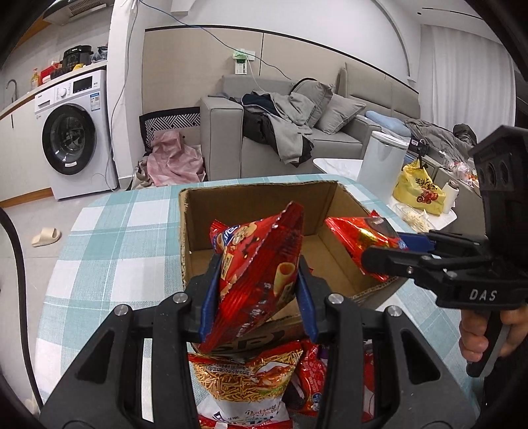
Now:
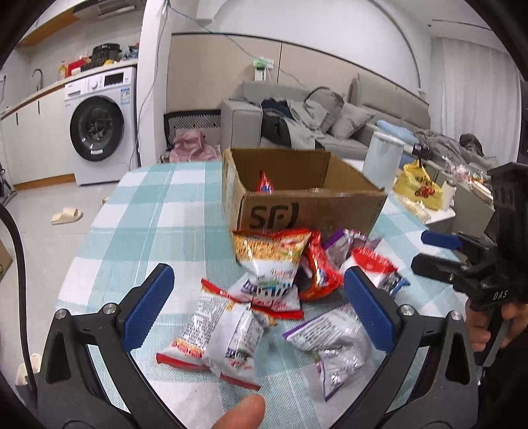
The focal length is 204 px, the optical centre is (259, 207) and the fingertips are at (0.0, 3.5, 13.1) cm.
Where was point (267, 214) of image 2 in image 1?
[235, 344]
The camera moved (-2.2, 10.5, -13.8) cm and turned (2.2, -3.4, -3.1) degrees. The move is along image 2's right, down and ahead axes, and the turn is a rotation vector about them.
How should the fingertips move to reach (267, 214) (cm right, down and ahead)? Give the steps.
Match in image 1: (235, 344)
Lens distortion: too large to triangulate
Depth by eye ≈ 26.5 cm
Right of the camera = (x − centre x) × depth ÷ focal length = (267 − 259) × 26.5 ÷ 204 = 1.0 cm
Down from the camera = (y − centre y) × depth ÷ focal length = (214 − 207) × 26.5 ÷ 204 = 0.9 cm
Offset = (right, down, depth) − fingertips = (1.0, 0.9, 26.5) − (0.0, 3.5, 13.1) = (1.0, -2.6, 13.4) cm
Would the fingertips close on that exact spot? no
